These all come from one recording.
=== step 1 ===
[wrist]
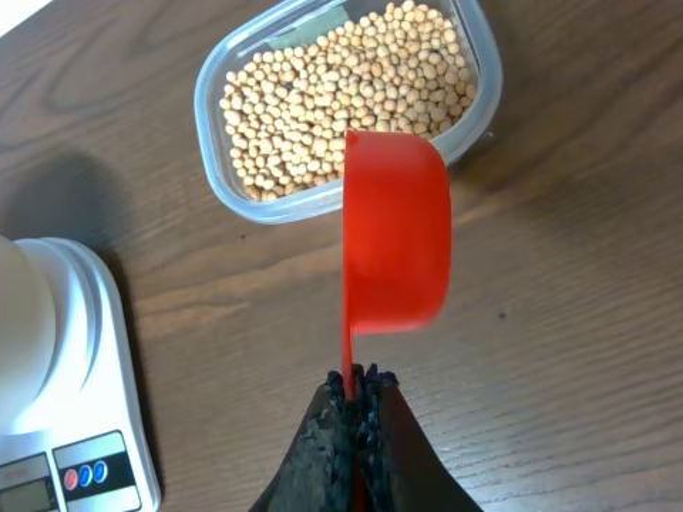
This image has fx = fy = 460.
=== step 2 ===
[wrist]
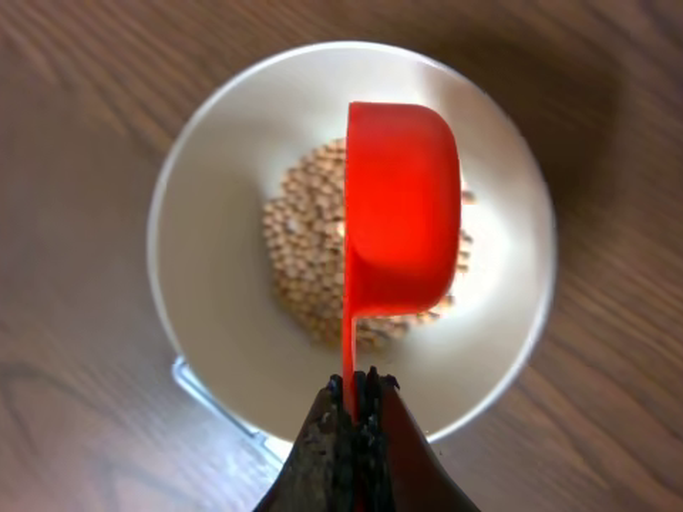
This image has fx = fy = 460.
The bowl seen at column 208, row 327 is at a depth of 9 inches.
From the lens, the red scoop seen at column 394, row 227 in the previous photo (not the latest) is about 4 inches away.
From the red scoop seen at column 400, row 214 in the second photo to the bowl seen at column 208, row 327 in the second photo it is 6 inches.
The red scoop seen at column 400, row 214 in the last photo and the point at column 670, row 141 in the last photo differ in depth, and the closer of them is the red scoop seen at column 400, row 214 in the last photo.
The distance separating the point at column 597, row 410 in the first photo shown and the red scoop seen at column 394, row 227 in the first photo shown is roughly 8 inches.
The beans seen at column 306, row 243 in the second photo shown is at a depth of 10 inches.
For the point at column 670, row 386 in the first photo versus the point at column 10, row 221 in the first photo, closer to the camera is the point at column 670, row 386 in the first photo.
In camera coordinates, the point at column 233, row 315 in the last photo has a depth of 9 inches.
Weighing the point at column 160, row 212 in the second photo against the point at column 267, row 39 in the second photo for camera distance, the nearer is the point at column 160, row 212 in the second photo.
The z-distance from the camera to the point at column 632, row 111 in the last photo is 10 inches.
